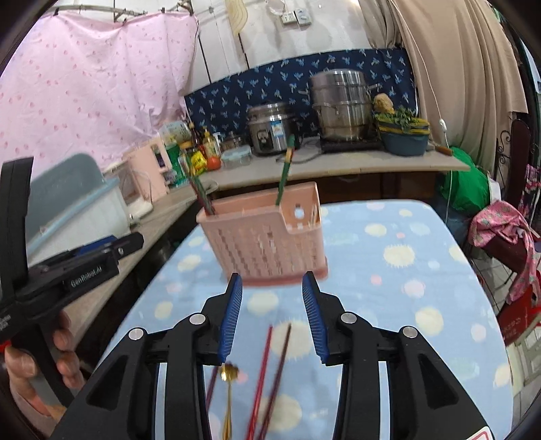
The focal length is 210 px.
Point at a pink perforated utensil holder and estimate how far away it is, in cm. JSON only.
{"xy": [269, 243], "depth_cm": 31.0}
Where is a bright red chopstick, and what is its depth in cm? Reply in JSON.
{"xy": [256, 407], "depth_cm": 18.2}
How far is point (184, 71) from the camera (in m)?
1.009
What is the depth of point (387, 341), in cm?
6.6
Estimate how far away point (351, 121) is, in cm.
75.8
